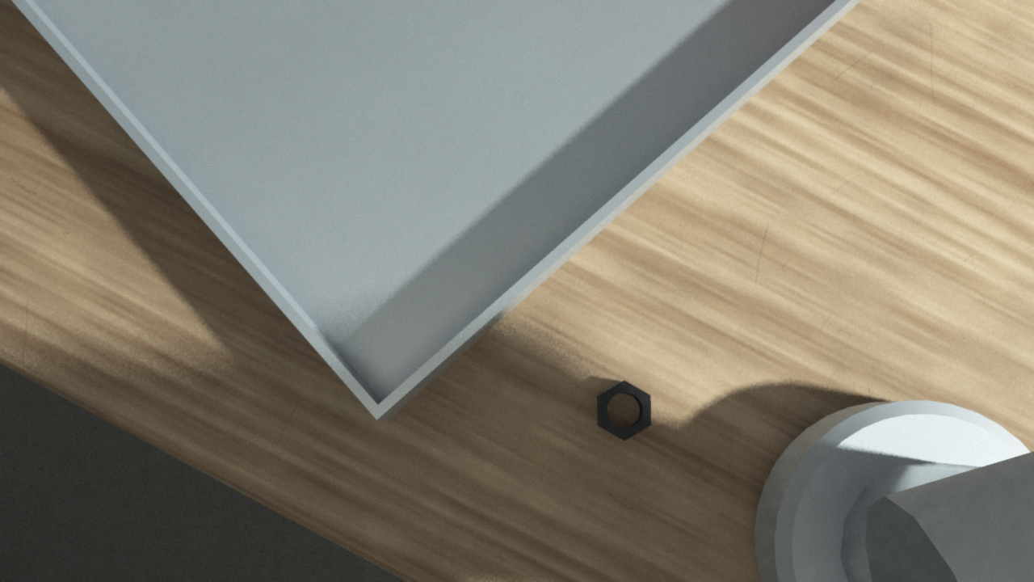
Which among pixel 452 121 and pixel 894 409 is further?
pixel 452 121

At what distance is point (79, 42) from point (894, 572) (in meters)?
0.29

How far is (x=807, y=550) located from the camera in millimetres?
321

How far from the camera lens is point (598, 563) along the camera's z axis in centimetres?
35.5

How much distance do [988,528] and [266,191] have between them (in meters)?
0.24

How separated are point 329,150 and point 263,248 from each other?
38mm

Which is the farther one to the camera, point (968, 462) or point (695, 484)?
point (695, 484)

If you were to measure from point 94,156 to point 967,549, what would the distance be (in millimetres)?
287

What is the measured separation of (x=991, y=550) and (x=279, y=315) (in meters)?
0.23

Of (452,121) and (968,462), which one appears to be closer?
(968,462)

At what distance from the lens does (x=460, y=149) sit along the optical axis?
1.202 ft

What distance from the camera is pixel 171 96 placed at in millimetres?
368

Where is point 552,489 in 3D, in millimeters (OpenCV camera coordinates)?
(11, 62, 357)

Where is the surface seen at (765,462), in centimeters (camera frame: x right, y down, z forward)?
(7.8, 5.4, 35.9)

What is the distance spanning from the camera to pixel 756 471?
0.36m

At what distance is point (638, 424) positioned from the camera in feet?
1.15

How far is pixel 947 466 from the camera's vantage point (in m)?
0.30

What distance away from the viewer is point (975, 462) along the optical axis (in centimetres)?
32.4

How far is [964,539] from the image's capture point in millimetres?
207

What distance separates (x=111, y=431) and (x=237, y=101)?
0.68 metres

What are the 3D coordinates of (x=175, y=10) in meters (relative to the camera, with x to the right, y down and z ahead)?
(-0.111, -0.091, 0.371)
